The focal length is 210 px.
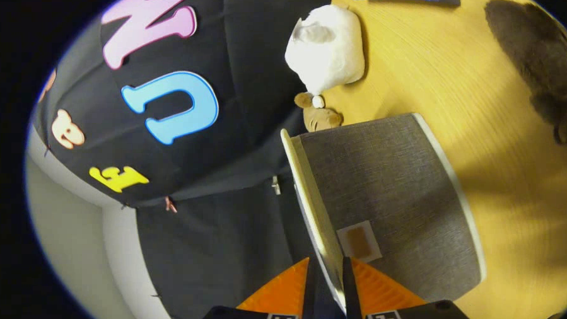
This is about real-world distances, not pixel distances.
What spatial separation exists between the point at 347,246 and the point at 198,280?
4.074 ft

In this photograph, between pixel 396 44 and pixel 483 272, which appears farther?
pixel 396 44

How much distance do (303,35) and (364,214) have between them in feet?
0.929

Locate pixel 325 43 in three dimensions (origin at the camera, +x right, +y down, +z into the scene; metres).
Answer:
(0.051, -0.202, 0.262)

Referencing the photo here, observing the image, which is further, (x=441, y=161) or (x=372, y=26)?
(x=372, y=26)

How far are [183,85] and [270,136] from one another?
1.616 ft

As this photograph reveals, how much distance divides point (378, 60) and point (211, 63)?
47.1 cm

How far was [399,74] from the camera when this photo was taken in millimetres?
239

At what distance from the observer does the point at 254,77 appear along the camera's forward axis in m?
0.626

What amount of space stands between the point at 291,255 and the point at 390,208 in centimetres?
91.9

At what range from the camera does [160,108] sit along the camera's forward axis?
0.625m

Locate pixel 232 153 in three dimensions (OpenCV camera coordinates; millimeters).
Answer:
(-254, -37, 1004)

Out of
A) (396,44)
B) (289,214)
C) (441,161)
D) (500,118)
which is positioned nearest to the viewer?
(500,118)

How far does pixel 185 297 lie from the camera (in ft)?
3.021

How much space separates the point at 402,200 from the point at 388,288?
0.346 ft

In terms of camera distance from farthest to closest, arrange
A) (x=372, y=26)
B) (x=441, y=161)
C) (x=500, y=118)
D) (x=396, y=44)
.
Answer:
(x=372, y=26)
(x=396, y=44)
(x=441, y=161)
(x=500, y=118)

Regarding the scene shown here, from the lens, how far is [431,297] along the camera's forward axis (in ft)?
0.365

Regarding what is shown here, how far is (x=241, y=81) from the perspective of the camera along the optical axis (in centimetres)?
63.0

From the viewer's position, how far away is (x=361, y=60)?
28.3cm

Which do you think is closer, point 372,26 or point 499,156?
point 499,156

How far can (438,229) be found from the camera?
0.471 feet

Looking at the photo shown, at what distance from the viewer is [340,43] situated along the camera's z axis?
25.9 centimetres

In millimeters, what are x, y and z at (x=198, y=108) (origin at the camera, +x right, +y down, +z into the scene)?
(-314, -210, 685)
